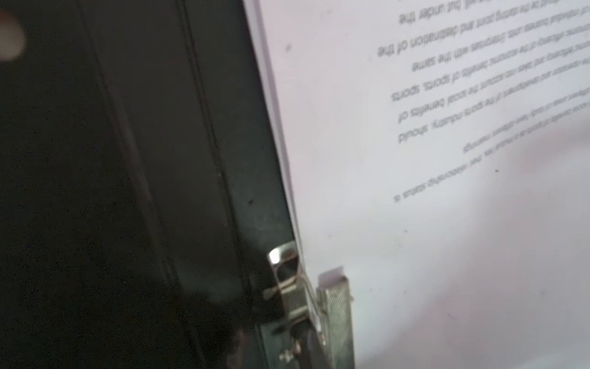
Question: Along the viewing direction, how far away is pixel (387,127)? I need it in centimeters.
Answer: Looks like 9.9 centimeters.

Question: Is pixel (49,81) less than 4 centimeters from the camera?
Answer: No.

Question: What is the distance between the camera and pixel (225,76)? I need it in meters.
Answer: 0.072 meters or so.

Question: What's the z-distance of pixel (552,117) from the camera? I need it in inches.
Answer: Around 5.7 inches.

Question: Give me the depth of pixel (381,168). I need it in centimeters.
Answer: Depth: 10.4 centimeters.

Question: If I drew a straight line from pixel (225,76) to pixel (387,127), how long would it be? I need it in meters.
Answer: It's about 0.053 meters.

